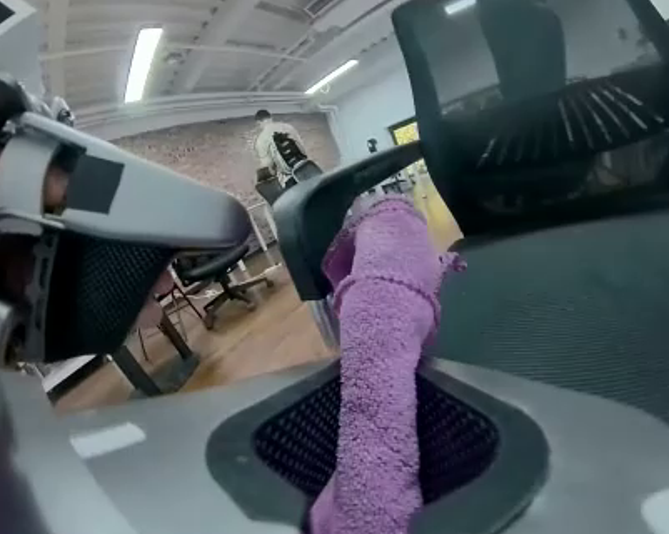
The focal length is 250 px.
Question: From the camera, how far is the surface at (x=159, y=249)?
Answer: ~93mm.

Question: Camera-to-surface at (x=367, y=115) range?
Answer: ~4729mm.

Question: Estimate depth: the surface at (x=354, y=54).
Answer: ~3804mm.

